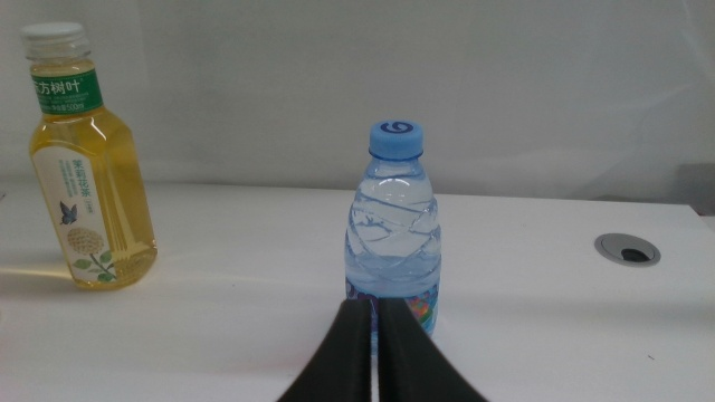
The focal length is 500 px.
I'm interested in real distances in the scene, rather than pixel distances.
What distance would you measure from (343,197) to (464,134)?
0.504ft

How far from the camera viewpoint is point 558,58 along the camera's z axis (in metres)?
0.52

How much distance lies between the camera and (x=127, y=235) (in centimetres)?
41.5

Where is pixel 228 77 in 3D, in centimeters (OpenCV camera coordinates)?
(-13.0, -13.6, 54.4)

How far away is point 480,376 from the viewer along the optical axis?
340 mm

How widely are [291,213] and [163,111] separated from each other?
0.608ft

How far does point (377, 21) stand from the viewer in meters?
0.51

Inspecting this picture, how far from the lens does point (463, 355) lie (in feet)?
1.17

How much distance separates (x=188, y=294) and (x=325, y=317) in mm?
119

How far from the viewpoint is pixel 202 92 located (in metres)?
0.55

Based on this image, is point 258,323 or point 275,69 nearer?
point 258,323

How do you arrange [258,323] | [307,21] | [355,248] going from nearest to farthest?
1. [355,248]
2. [258,323]
3. [307,21]

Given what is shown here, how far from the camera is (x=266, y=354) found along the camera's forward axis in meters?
0.36

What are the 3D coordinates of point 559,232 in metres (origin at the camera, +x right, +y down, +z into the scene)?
(0.211, 0.029, 0.510)

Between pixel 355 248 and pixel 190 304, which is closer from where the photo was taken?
pixel 355 248

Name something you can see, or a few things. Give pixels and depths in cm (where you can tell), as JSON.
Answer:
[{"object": "water bottle", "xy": [396, 228]}, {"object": "yellow drink bottle", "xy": [91, 168], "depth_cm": 36.7}]

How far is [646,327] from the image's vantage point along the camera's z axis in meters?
0.38

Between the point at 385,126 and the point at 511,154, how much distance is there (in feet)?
1.10
